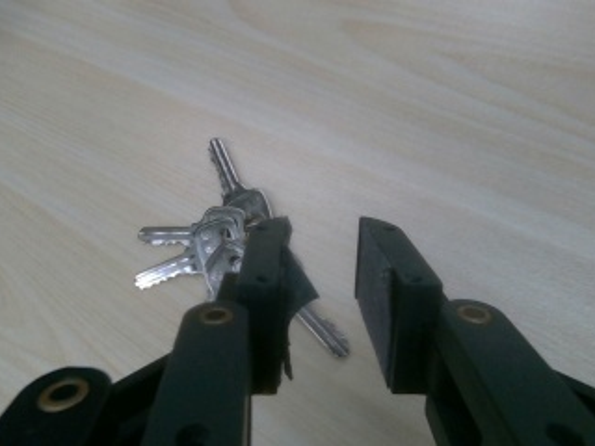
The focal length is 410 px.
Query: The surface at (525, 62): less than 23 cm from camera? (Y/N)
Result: Y.
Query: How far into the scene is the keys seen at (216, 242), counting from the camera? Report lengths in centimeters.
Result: The camera is separated from the keys seen at (216, 242) by 16.3 cm.
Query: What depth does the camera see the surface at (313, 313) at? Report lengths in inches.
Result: The surface at (313, 313) lies at roughly 5.9 in from the camera.
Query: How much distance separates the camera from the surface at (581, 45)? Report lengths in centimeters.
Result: Looking through the camera, the surface at (581, 45) is about 15.5 cm away.
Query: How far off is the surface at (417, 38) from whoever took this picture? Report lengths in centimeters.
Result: Seen from the camera, the surface at (417, 38) lies at a depth of 17.2 cm.
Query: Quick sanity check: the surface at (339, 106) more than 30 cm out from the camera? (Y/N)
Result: N.
